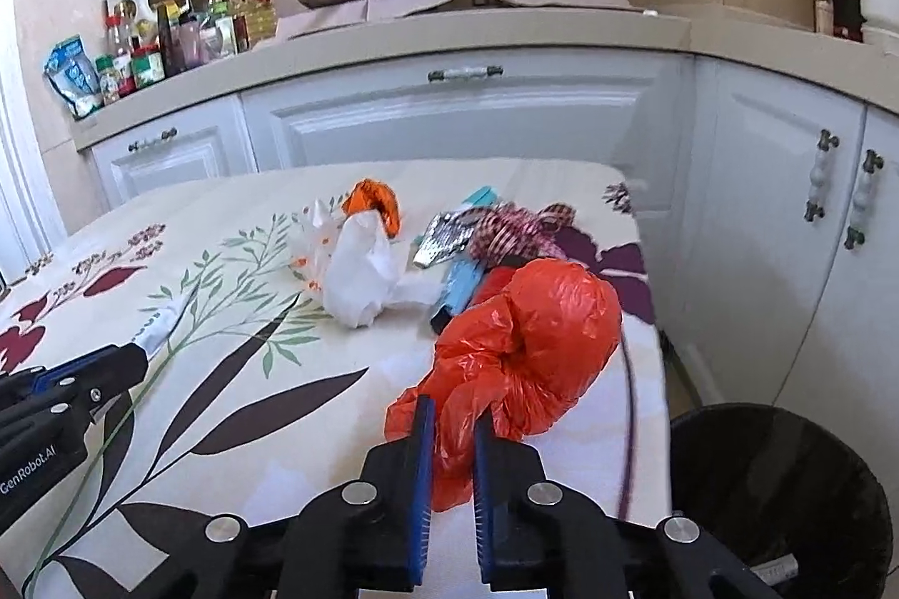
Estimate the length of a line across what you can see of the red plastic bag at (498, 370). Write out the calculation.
Real size ≈ 4.6 cm
Opposite edges: (453, 318), (549, 427)
Size in the image = √((549 - 453)² + (427 - 318)²) = 145 px
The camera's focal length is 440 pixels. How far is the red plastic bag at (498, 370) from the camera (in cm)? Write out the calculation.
Depth = focal length · real size / size in the image = 440 · 4.6 / 145 = 14.0 cm
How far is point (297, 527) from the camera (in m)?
0.066
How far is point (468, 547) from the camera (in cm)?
12.8
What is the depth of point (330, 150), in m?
0.709
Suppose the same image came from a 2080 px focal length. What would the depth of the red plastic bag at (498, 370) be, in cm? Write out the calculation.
Depth = focal length · real size / size in the image = 2080 · 4.6 / 145 = 66.0 cm
